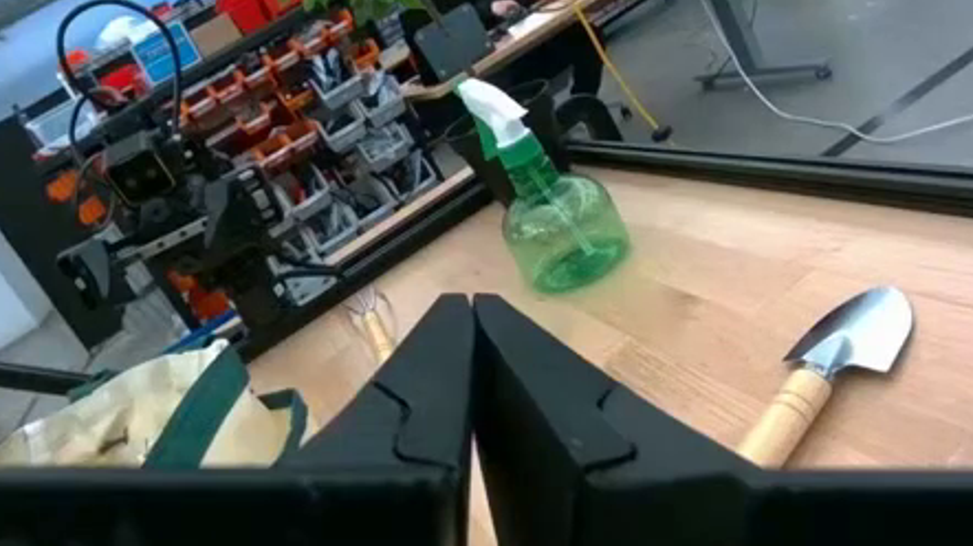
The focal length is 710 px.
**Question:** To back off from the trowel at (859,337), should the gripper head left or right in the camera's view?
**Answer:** Left

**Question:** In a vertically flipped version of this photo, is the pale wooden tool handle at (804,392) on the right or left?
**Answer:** Right

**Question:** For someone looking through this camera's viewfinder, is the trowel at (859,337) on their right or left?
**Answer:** Right

